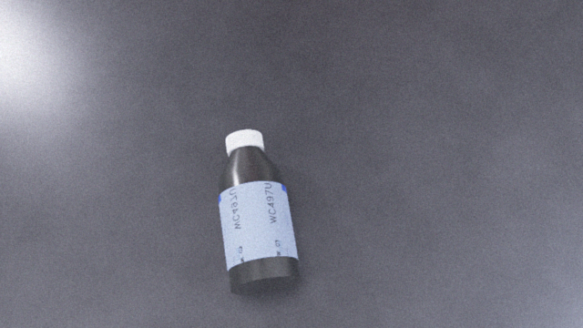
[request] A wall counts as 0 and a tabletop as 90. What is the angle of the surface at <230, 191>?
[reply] 55 degrees.
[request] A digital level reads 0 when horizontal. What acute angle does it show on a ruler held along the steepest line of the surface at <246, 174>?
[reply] 2 degrees.
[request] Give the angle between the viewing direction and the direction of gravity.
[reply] 22 degrees.
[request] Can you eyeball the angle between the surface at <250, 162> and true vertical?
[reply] 59 degrees.
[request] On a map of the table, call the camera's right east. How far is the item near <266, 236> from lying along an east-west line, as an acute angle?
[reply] 80 degrees.
